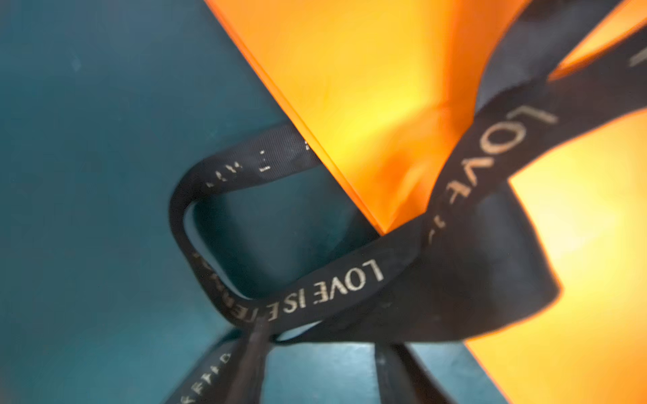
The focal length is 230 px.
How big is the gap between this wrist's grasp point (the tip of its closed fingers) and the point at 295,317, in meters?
0.021

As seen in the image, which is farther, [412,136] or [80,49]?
[80,49]

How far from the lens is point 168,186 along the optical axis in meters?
0.139

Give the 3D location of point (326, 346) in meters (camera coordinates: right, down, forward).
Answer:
(0.004, 0.082, 0.132)

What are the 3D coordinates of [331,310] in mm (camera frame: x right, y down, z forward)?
(6, 51, 107)

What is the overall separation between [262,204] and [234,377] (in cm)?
8.3

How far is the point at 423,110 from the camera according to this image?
10.0cm

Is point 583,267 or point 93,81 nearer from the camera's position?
point 583,267

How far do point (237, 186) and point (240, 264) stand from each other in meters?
0.044

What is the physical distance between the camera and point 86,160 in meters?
0.145

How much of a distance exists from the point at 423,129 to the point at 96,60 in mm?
196

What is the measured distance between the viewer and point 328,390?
134mm

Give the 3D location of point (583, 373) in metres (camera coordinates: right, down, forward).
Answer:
(0.114, 0.072, 0.098)

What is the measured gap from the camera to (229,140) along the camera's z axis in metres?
0.133

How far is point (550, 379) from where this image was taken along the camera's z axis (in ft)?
0.334

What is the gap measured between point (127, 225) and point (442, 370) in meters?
0.204

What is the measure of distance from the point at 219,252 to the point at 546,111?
155 mm

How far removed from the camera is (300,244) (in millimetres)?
132

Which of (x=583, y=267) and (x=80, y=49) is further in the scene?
(x=80, y=49)

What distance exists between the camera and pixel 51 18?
14.3cm

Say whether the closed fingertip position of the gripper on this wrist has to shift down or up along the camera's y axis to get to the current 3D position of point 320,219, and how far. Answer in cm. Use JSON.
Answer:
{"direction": "up", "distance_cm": 3.8}

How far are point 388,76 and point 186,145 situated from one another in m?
0.118

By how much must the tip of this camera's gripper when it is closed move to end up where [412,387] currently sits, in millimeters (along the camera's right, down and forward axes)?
(25, -5, -36)

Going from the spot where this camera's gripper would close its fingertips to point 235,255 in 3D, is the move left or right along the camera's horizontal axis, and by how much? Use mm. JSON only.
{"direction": "left", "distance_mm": 50}

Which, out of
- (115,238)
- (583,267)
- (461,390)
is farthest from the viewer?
(115,238)

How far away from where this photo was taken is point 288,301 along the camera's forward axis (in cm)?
11.6

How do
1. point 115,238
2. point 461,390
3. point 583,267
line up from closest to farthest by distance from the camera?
point 583,267, point 461,390, point 115,238
